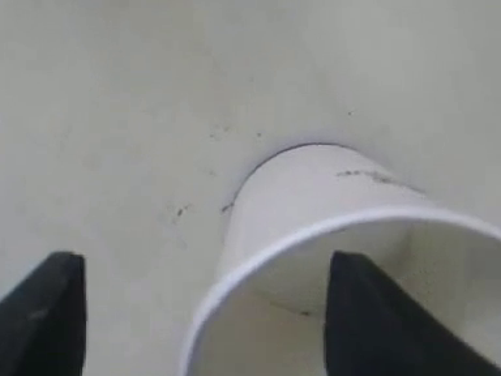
**Question:** Tell me the along-axis distance from the gripper's tips to the paper cup at x=292, y=200. I need it in millimetres. No need to be exact.
**Answer:** 14mm.

**Question:** lateral delta fingertips to the paper cup at x=292, y=200
I need it in millimetres. No need to be exact.
**Answer:** 17mm to the right.

**Question:** Using the camera on my hand, how far up or down is the paper cup at x=292, y=200 from where I point (millimetres)? No need to be exact.
**Answer:** 13mm up.

